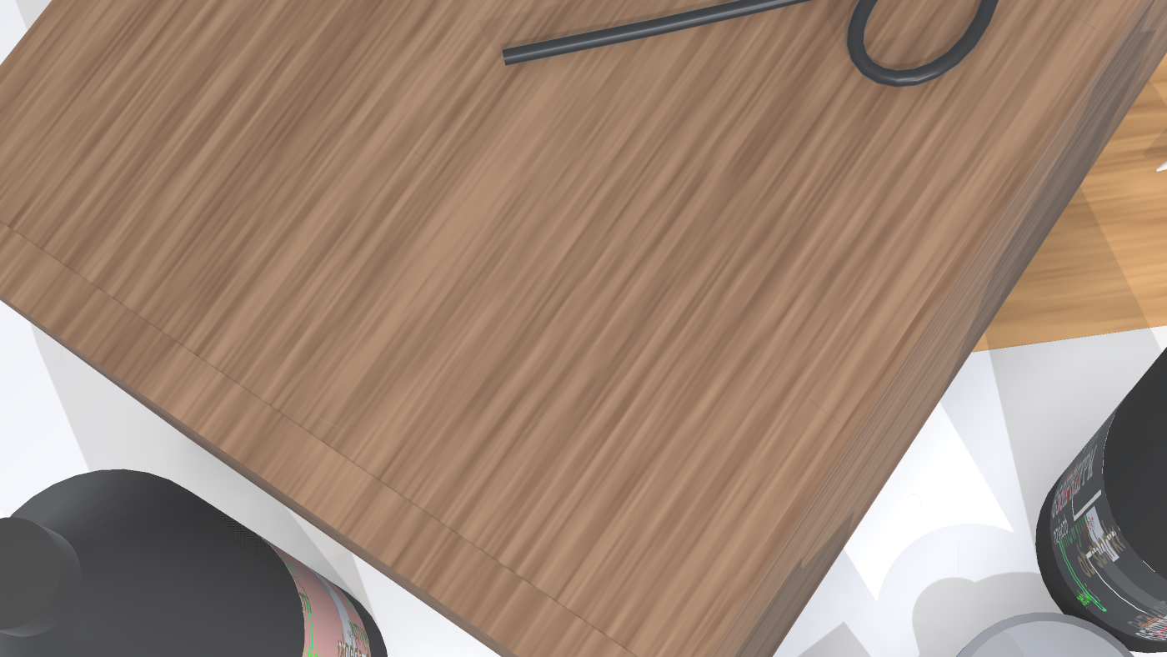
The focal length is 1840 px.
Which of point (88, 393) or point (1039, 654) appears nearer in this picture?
point (1039, 654)

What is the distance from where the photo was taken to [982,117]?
511 mm

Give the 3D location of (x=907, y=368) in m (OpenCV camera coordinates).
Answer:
(0.091, 0.011, 0.520)

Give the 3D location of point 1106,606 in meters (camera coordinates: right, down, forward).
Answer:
(0.199, 0.106, 0.701)

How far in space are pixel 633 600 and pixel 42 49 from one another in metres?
0.24

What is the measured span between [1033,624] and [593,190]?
1.051 ft

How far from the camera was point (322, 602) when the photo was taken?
677 mm

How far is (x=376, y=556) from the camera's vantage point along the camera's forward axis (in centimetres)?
49.1

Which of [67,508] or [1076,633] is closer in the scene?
[67,508]

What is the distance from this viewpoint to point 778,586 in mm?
562

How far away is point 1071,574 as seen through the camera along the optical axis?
28.19 inches

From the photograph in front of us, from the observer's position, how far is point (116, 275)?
0.52 m

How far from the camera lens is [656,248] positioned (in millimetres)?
508

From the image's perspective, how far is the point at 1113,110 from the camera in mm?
707

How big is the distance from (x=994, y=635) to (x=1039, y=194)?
21.0 centimetres

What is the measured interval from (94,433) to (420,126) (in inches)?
14.24

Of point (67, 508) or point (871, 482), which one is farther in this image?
point (871, 482)

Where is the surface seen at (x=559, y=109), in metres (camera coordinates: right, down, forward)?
(-0.007, -0.062, 0.522)

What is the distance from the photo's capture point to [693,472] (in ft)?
1.61

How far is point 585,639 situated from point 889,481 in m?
0.33

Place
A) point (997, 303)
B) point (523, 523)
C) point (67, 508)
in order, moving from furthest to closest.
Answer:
1. point (997, 303)
2. point (67, 508)
3. point (523, 523)

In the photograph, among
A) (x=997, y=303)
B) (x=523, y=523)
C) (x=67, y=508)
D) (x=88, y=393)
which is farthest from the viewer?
(x=88, y=393)

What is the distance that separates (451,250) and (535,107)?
4.8 cm
